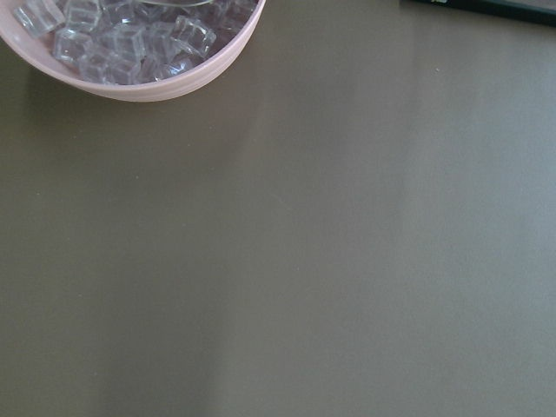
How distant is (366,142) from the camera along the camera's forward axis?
35.5 centimetres

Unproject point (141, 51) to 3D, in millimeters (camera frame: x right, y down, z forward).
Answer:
(-108, -122, 315)

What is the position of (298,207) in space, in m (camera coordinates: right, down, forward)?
(0.017, 0.000, 0.346)

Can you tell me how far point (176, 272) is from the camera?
33.5cm

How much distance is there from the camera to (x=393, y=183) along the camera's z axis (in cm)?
35.2

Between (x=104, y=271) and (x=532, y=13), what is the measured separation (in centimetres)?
44.8

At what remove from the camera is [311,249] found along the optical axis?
34.2 centimetres

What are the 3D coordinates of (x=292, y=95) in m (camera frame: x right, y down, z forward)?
(0.012, -0.099, 0.358)

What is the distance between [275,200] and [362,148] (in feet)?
0.295

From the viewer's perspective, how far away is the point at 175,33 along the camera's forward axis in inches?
12.40

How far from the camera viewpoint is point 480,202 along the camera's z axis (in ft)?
1.157

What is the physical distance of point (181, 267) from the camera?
1.102 ft

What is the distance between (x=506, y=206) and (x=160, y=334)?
316 millimetres

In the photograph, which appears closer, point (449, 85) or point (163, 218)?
point (163, 218)

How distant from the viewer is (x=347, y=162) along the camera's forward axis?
0.352m

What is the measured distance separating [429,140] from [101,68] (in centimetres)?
28.1

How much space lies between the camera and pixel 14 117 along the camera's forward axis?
13.59 inches

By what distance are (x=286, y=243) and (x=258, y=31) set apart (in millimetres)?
193

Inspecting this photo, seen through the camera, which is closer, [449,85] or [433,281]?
[433,281]

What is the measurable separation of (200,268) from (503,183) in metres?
0.275
